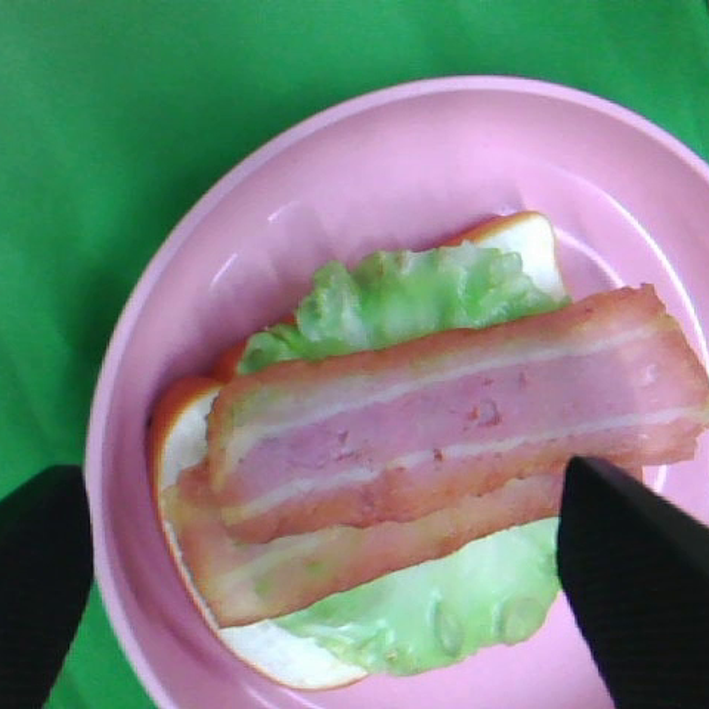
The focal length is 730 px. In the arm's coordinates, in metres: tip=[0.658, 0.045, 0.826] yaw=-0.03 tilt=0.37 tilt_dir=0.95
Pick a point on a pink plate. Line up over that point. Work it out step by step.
Pink plate: pixel (401, 166)
Where the gripper would land: (267, 436)
Error right in the picture: about 0.040 m
Error up in the picture: about 0.071 m
Picture right, in the arm's axes = (cos(yaw), sin(yaw)) = (cos(-0.03), sin(-0.03)) = (1.000, -0.030)
Picture up, in the arm's axes = (-sin(yaw), cos(yaw)) = (0.030, 1.000)
Move = error right * picture right + error up * picture up = 0.040 * (1.000, -0.030) + 0.071 * (0.030, 1.000) = (0.042, 0.070) m
Target = tip + move = (0.658, 0.045) + (0.042, 0.070) = (0.700, 0.115) m
Distance to move = sqrt(0.042^2 + 0.070^2) = 0.082 m
Lined up to begin with (within 0.02 m)? 0.082 >= 0.02, so no
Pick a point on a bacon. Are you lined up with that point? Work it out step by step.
Bacon: pixel (361, 439)
Where the gripper would land: (267, 436)
Error right in the picture: about 0.024 m
Error up in the picture: about -0.002 m
Picture right, in the arm's axes = (cos(yaw), sin(yaw)) = (cos(-0.03), sin(-0.03)) = (1.000, -0.030)
Picture up, in the arm's axes = (-sin(yaw), cos(yaw)) = (0.030, 1.000)
Move = error right * picture right + error up * picture up = 0.024 * (1.000, -0.030) + (-0.002) * (0.030, 1.000) = (0.024, -0.003) m
Target = tip + move = (0.658, 0.045) + (0.024, -0.003) = (0.682, 0.042) m
Distance to move = sqrt(0.024^2 + (-0.003)^2) = 0.024 m
Lined up (within 0.02 m)? 0.024 >= 0.02, so no
